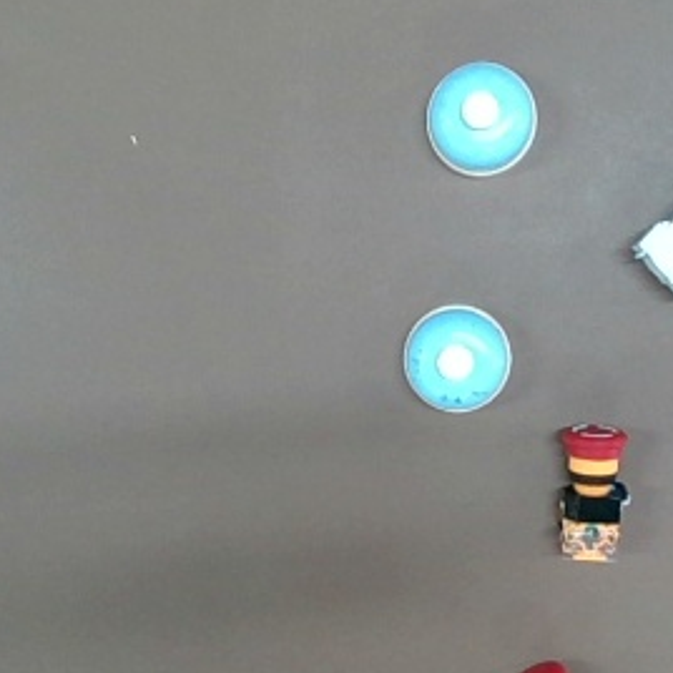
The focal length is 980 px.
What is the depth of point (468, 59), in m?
0.567
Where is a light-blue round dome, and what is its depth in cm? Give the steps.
Position in the image: (483, 104)
Opposite edges: (482, 61), (482, 174)
Size in the image = 174 - 61 = 113 px
Real size ≈ 6.2 cm
Depth = focal length × real size / size in the image = 980 × 6.2 / 113 = 53.8 cm
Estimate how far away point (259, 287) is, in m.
0.589
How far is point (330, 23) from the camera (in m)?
0.568
